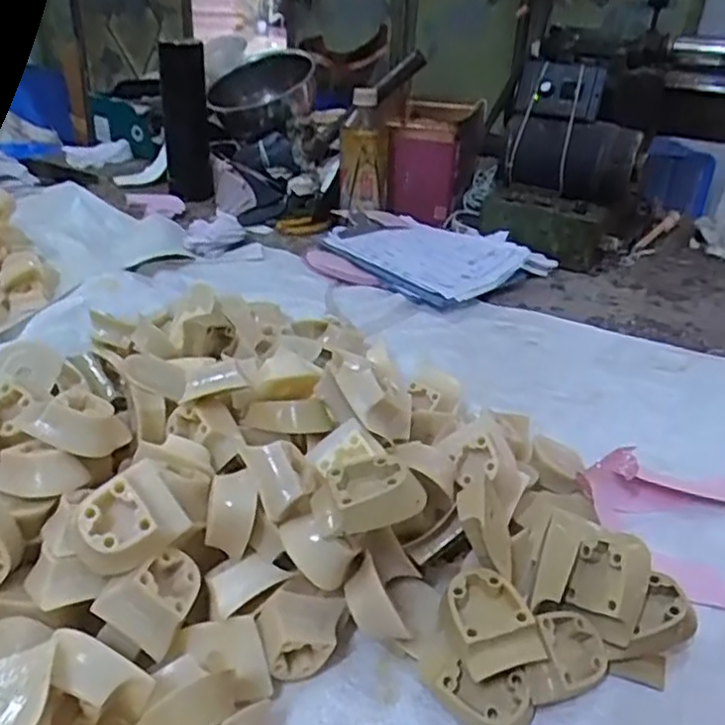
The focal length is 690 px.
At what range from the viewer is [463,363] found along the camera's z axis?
622 mm

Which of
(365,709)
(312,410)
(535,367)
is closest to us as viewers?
(365,709)

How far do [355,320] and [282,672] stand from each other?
39.8cm

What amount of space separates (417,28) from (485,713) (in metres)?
2.64

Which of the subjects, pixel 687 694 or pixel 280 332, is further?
pixel 280 332

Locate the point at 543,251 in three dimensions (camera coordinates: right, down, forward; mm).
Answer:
(222, -137, 853)

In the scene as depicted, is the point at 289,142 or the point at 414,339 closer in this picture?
the point at 414,339

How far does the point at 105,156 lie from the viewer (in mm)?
1210

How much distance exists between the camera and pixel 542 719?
0.34 meters

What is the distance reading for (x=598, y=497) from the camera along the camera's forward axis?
471 mm

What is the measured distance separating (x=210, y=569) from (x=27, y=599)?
8.5 centimetres

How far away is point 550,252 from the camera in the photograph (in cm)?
85.0

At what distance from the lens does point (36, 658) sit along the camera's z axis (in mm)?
280

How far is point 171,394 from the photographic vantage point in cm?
43.3

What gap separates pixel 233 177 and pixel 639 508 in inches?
29.96

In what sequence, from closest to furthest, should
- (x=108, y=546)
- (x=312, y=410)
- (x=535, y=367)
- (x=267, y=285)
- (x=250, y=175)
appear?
(x=108, y=546) < (x=312, y=410) < (x=535, y=367) < (x=267, y=285) < (x=250, y=175)

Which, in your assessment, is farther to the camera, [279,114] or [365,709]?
[279,114]

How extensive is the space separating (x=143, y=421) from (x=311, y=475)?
4.40 inches

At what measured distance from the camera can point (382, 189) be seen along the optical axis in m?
0.92

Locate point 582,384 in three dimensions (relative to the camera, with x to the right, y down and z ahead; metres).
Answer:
(0.198, 0.020, 0.624)

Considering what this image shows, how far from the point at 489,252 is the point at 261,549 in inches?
21.73

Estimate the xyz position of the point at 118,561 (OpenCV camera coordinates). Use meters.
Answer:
(-0.115, 0.093, 0.325)

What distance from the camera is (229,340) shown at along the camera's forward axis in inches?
21.20
